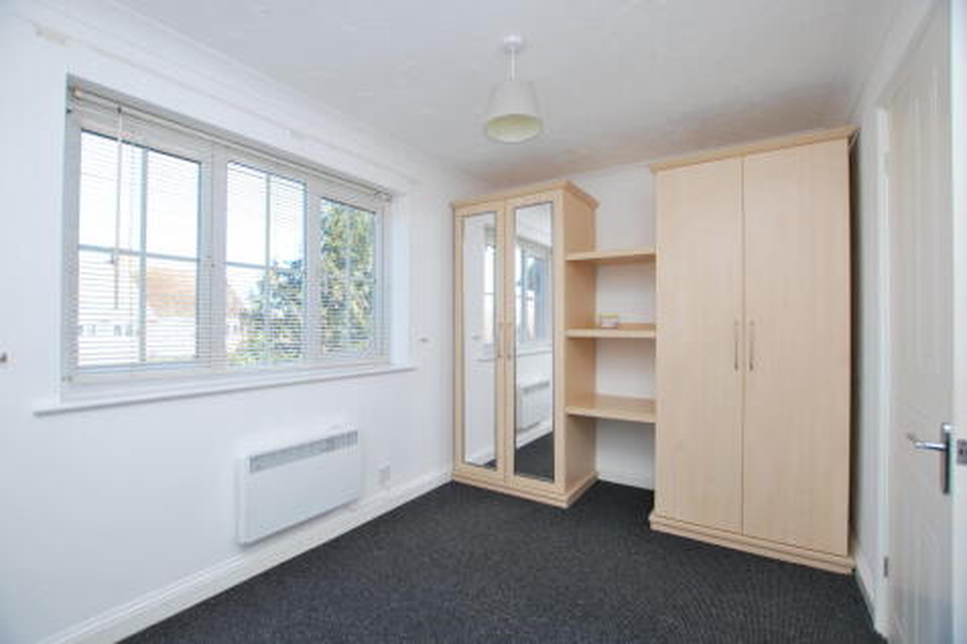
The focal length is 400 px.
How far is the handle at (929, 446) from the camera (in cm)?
96.0
